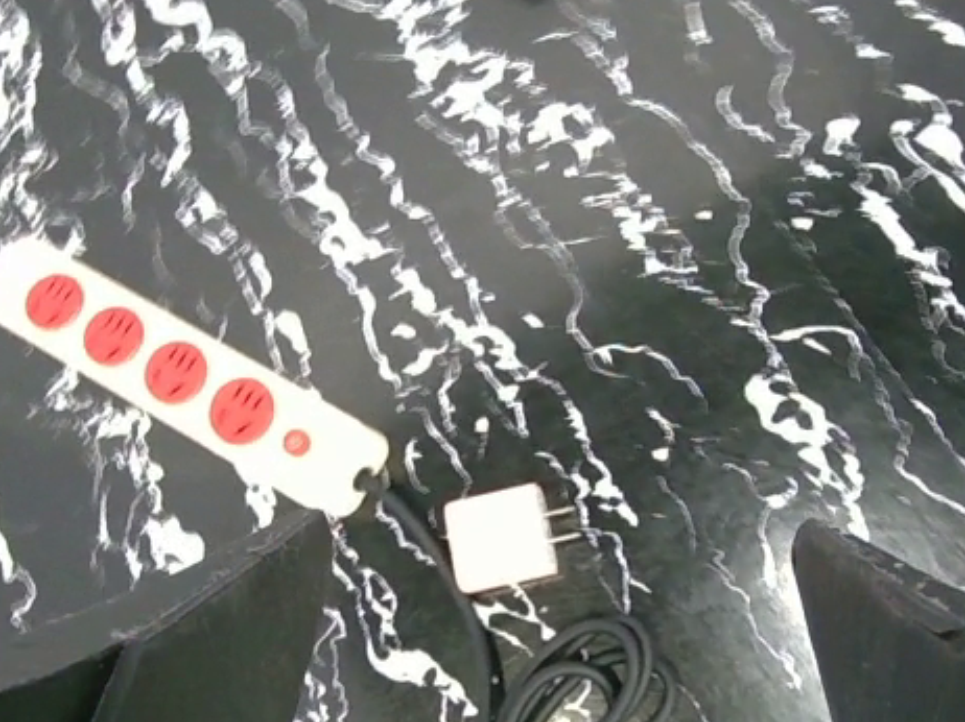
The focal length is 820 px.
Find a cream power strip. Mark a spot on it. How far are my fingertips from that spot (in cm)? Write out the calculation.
Where the fingertips would meet: at (562, 541), depth ≈ 14.9 cm
Cream power strip: at (153, 376), depth ≈ 41.1 cm
Ahead = object depth − fingertip depth = 41.1 − 14.9 = 26.2 cm
Right of the fingertips ≈ -21.1 cm
Down from the fingertips ≈ -4.9 cm
Distance = √(ahead² + right² + down²) = √(26.2² + (-21.1)² + (-4.9)²) = 34.0 cm
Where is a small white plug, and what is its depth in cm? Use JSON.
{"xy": [502, 539], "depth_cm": 36.7}
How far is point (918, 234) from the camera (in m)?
0.394
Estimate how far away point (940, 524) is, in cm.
36.2
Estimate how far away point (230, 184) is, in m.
0.468
